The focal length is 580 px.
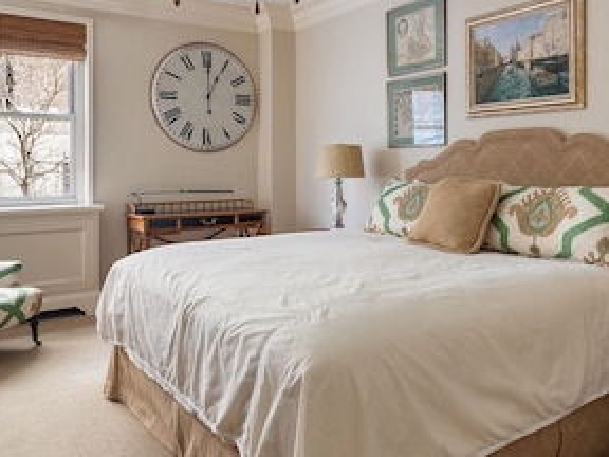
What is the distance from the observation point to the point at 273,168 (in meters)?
5.25

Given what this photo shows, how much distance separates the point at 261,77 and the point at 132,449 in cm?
358

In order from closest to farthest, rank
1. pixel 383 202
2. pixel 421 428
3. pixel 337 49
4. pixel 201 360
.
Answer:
pixel 421 428 → pixel 201 360 → pixel 383 202 → pixel 337 49

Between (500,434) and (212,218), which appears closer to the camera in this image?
(500,434)

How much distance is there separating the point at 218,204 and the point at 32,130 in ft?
5.01

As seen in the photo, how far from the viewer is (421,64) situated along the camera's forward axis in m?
3.86

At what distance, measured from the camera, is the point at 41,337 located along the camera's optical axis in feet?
14.0

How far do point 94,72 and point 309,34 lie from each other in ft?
5.83

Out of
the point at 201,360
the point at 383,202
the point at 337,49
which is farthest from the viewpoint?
the point at 337,49

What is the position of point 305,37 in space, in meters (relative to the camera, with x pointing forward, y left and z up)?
(5.09, -0.03, 1.73)

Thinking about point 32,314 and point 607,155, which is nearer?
point 607,155

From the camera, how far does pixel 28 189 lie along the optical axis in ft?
15.6

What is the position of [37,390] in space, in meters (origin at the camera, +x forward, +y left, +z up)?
(3.30, 1.34, -0.80)

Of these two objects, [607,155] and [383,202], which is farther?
[383,202]

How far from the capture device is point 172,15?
16.1 ft

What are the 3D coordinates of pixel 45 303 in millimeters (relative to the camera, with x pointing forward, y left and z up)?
(4656, 1859, -513)

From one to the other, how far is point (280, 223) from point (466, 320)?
3700mm

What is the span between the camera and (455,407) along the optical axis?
5.46 ft

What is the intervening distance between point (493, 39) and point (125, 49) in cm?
299

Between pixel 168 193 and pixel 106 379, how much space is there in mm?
2174

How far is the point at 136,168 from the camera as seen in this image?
16.2 feet

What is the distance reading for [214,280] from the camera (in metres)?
2.21

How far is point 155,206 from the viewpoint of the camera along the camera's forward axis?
16.1 feet
